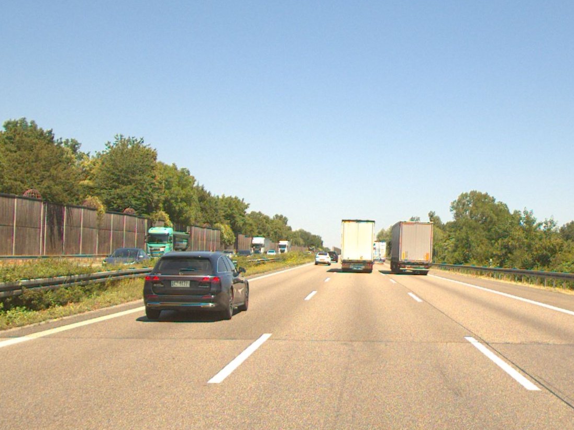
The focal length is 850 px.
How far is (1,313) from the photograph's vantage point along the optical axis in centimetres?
1804

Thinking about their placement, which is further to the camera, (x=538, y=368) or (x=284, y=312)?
(x=284, y=312)

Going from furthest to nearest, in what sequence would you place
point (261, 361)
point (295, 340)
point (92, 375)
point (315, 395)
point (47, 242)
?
point (47, 242) → point (295, 340) → point (261, 361) → point (92, 375) → point (315, 395)

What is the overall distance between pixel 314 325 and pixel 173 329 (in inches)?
116

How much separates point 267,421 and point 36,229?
71.4 m

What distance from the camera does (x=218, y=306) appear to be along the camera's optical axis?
17.3 meters

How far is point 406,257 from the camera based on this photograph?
63.9 meters

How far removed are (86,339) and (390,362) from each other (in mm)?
5716

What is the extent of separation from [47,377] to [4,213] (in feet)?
208

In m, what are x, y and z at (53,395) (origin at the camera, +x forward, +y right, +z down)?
(9.09, -2.43, 1.80)

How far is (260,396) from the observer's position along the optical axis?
9044mm

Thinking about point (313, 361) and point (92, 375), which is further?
point (313, 361)

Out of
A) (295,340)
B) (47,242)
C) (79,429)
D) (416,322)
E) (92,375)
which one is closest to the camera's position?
(79,429)

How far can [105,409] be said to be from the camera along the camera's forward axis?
820cm

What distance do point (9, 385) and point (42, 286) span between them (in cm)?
1088

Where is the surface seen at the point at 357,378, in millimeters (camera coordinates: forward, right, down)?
(10253, 858, 1913)

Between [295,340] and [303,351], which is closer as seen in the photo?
[303,351]

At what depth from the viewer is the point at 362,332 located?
1573cm

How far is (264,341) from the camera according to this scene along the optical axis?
46.9ft

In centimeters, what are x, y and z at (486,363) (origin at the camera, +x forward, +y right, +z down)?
(1149, 276, 197)

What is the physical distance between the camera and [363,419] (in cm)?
766

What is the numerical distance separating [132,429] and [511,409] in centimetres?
365

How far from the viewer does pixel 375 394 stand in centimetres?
905
